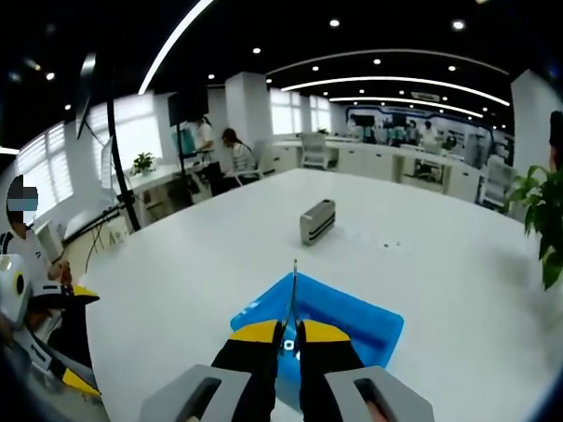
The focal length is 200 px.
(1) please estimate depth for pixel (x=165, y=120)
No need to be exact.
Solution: Looks like 11 ft.
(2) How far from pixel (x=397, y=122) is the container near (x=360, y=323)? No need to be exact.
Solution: Looks like 19 ft.
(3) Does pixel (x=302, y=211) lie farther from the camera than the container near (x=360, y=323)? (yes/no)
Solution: Yes.
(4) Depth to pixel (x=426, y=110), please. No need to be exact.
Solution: 13 ft or so.
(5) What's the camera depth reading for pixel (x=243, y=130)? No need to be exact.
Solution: Around 13 ft.
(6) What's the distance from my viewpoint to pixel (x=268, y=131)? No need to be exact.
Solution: It's about 14 ft away.
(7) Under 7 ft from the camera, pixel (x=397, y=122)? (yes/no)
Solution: No.
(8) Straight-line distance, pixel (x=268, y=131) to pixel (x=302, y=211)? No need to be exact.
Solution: Estimated: 14 ft.
